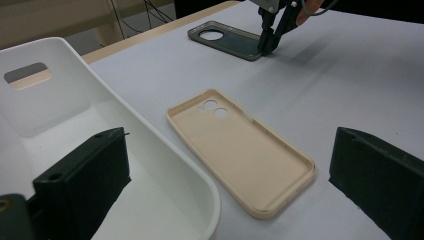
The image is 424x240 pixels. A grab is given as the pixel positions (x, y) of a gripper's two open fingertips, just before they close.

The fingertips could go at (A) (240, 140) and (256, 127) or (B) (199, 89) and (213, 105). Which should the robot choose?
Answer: B

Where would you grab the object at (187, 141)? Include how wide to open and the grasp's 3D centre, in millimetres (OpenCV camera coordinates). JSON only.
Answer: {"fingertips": [[243, 130], [261, 115]], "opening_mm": 34, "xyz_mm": [49, 3, 259]}

